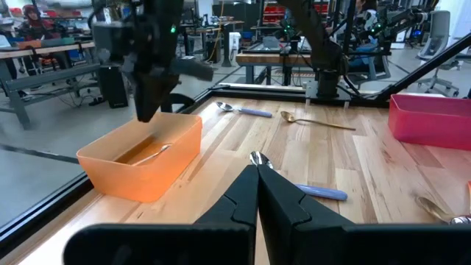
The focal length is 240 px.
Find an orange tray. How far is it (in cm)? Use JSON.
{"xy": [140, 182], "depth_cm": 31.6}
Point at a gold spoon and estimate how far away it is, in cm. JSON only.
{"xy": [287, 115], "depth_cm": 60.1}
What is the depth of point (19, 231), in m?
0.284
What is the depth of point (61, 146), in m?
2.365
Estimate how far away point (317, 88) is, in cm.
71.8
